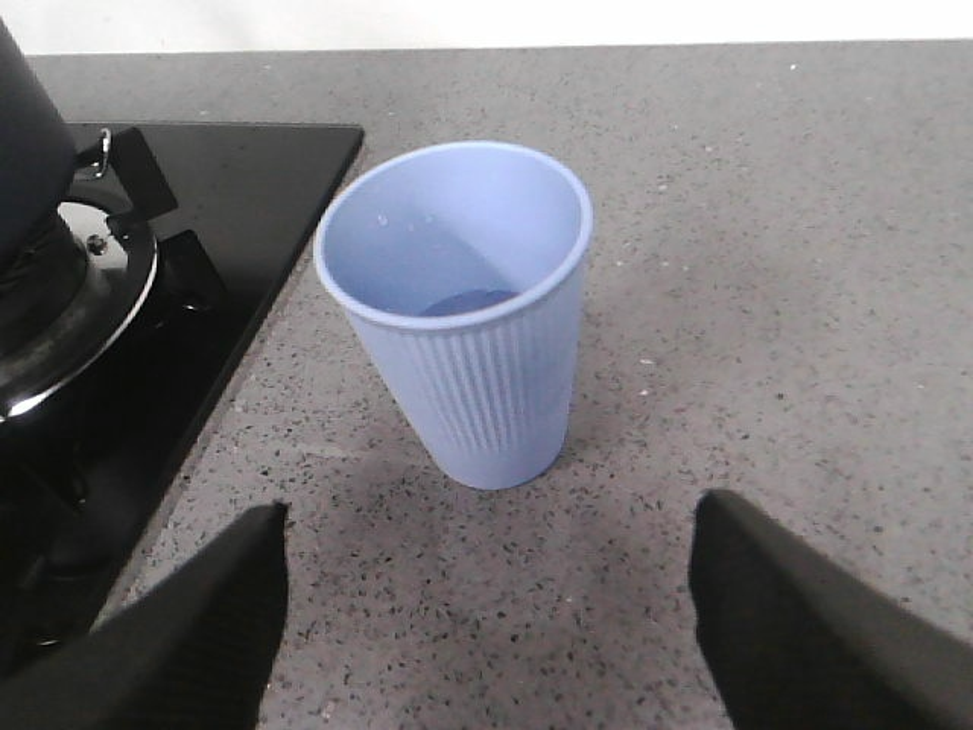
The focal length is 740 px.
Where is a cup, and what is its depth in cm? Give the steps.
Position in the image: (450, 250)
Edges: (404, 155), (567, 418)
Size in pixels = sqrt((567 - 404)^2 + (418 - 155)^2) = 309 px
Physical size ≈ 10.6 cm
Distance = focal length * physical size / size in pixels = 740 * 10.6 / 309 = 25.4 cm
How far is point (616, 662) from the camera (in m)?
0.23
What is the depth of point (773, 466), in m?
0.27
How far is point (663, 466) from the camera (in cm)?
27.7
